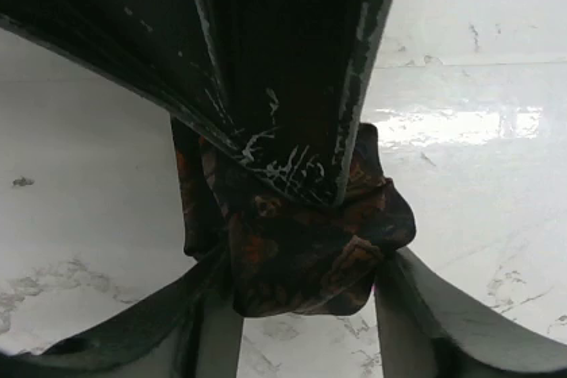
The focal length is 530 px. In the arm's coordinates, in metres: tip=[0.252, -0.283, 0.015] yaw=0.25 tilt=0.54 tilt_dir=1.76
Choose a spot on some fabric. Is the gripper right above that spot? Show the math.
Fabric: at (304, 259)
Spot straight below the gripper: (308, 243)
Offset right in the image ~ -0.002 m
Offset up in the image ~ 0.013 m, after correcting for the viewing angle (in raw pixels, the point is below the landing spot)
Image right, in the arm's axes = (cos(yaw), sin(yaw)) = (cos(0.25), sin(0.25)) = (0.969, 0.247)
Image up, in the arm's axes = (-sin(yaw), cos(yaw)) = (-0.247, 0.969)
Move = offset right * image right + offset up * image up = -0.002 * (0.969, 0.247) + 0.013 * (-0.247, 0.969) = (-0.005, 0.012) m
Goal = tip + move = (0.252, -0.283) + (-0.005, 0.012) = (0.247, -0.271) m
Distance to move = sqrt((-0.005)**2 + 0.012**2) = 0.013 m
Lined up (within 0.02 m)? 0.013 < 0.02, so yes
